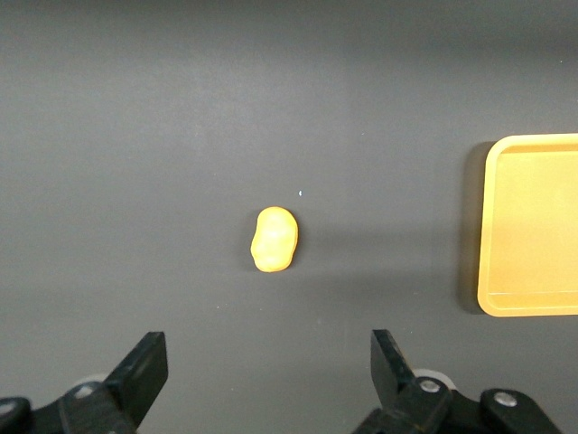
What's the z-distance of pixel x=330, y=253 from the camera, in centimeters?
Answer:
~53.3 cm
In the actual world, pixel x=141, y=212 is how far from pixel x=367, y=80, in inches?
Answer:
~14.9 in
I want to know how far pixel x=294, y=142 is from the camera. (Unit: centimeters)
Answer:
~50.1 cm
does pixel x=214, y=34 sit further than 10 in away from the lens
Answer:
yes
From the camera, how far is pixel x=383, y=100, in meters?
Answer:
~0.489 m
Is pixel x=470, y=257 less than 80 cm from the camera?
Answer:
yes
